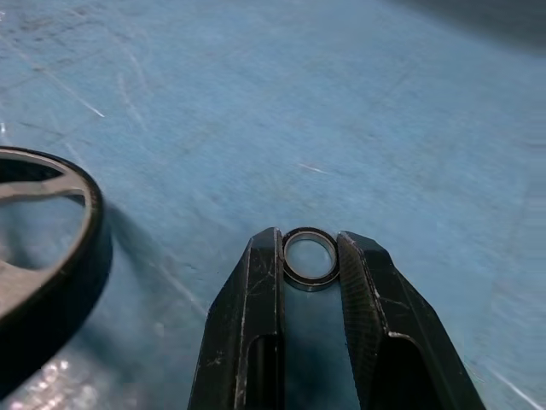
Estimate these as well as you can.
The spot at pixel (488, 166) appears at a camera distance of 14.7 centimetres.
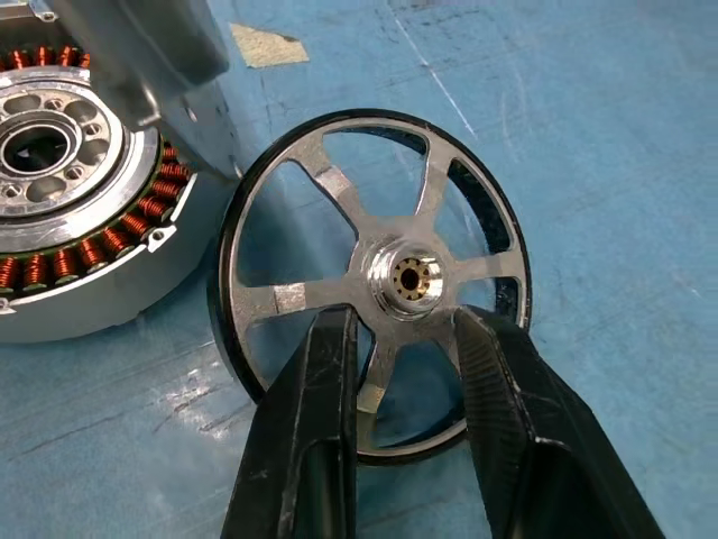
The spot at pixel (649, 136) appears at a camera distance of 18.3 centimetres.
